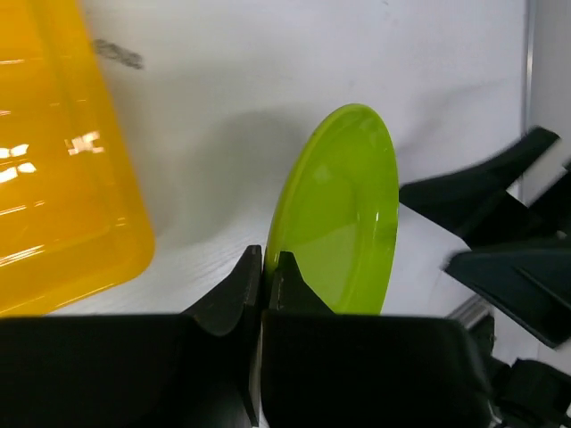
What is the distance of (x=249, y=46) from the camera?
0.886ft

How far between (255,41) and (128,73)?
0.10m

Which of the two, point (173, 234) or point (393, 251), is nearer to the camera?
point (393, 251)

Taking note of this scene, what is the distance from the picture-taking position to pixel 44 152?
8.14 inches

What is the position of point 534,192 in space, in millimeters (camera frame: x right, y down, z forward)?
(449, -45, 624)

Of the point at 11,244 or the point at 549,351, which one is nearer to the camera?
the point at 11,244

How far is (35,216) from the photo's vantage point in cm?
21.0

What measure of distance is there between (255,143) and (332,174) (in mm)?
114

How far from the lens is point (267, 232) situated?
0.31 meters

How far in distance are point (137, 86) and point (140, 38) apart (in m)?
0.03

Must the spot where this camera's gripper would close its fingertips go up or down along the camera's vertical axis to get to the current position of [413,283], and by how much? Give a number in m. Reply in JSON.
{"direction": "down", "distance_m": 0.069}

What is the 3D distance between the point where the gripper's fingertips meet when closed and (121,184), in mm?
92

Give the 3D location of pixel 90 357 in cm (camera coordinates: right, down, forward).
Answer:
(-1.8, 1.3, 3.1)

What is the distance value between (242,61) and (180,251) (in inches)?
6.01

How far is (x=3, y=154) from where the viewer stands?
7.72 inches

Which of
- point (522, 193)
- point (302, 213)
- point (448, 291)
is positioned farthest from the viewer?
point (522, 193)

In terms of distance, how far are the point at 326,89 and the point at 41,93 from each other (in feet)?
0.72

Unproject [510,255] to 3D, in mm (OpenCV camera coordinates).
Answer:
(116, 20, 179)

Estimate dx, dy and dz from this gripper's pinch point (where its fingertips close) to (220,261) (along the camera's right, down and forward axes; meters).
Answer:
(-0.047, 0.020, 0.139)

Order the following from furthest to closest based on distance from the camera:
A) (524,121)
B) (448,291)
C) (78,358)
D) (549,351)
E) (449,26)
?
(549,351), (524,121), (448,291), (449,26), (78,358)

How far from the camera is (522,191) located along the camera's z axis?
0.60 meters

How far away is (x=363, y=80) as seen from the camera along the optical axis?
1.123 feet

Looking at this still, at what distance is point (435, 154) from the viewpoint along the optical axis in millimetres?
428

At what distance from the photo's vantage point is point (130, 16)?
0.22m

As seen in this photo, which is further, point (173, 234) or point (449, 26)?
point (449, 26)

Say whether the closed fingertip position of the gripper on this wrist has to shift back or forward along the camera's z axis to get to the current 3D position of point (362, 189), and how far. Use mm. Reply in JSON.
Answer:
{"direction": "forward", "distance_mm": 69}

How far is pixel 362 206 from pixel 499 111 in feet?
1.31
